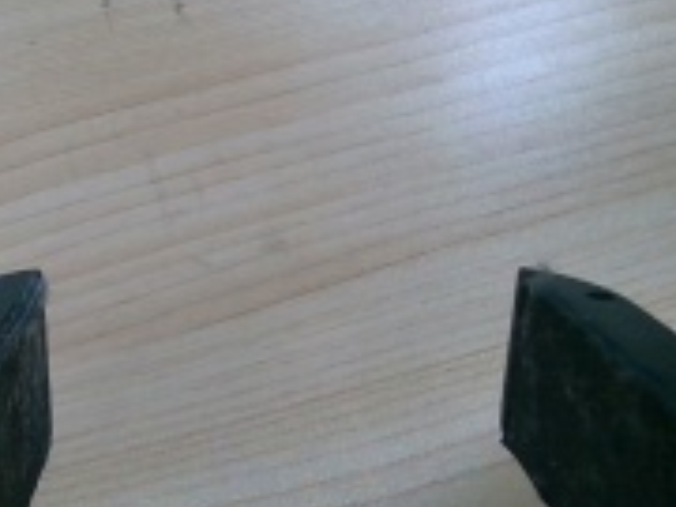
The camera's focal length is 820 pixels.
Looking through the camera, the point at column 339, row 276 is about 0.175 m away.
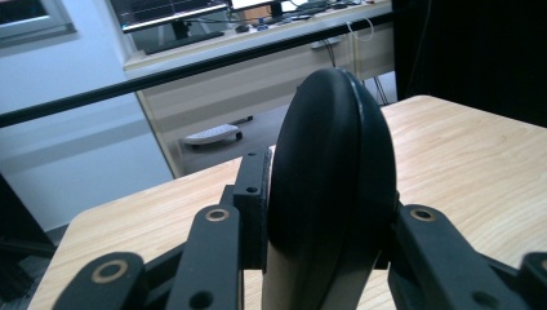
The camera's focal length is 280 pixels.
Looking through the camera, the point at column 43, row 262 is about 1.313 m away.
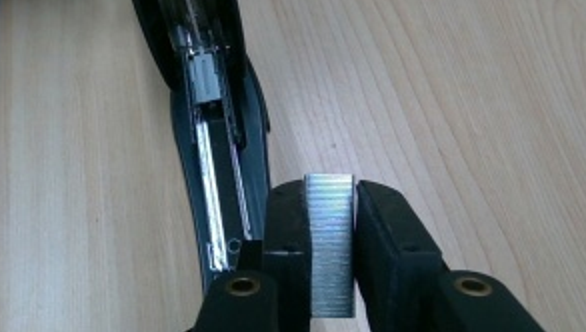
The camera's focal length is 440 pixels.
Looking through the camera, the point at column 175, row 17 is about 0.214 m away.
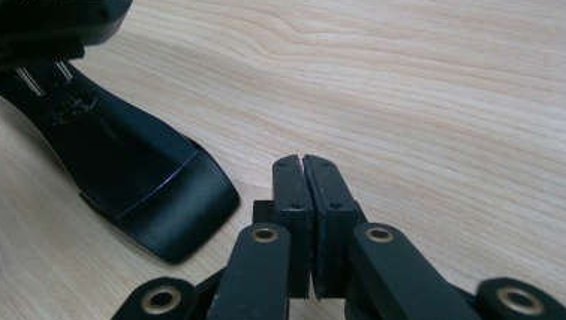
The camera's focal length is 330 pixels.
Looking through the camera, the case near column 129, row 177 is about 0.137 m away.
